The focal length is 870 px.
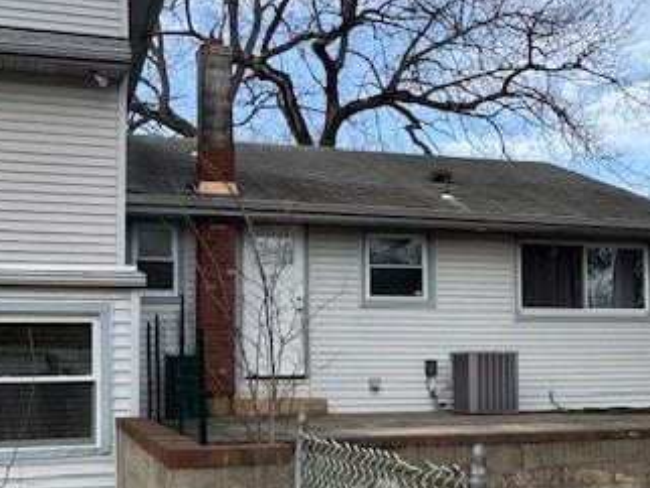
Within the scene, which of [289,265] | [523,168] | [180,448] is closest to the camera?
[180,448]

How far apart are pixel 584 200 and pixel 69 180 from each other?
8268 mm

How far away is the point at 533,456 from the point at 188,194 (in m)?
5.62

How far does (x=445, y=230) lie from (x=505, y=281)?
1.16 meters

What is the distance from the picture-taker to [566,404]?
12146 mm

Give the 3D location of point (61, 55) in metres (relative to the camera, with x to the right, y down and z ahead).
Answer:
(-2.64, -1.88, 8.94)

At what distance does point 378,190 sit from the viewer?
503 inches

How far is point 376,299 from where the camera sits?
38.2 feet

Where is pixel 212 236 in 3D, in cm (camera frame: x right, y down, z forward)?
(-139, -8, 1086)

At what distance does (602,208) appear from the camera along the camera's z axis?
43.9 ft

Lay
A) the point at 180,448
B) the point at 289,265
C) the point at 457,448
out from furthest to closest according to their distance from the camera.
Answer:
1. the point at 289,265
2. the point at 457,448
3. the point at 180,448

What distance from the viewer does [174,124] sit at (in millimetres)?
22958

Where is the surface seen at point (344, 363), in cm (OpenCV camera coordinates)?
(26, 159, 1140)

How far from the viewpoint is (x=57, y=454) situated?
7.76m

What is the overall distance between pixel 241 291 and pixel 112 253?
88.6 inches

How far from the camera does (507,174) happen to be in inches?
606

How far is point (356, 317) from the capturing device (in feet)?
37.8

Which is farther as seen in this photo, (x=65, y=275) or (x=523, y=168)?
(x=523, y=168)

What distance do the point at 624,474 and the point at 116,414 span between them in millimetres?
4604

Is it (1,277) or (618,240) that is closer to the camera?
(1,277)

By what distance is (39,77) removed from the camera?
9.21 meters

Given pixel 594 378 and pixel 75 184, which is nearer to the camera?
pixel 75 184

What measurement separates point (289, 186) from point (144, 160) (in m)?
2.15
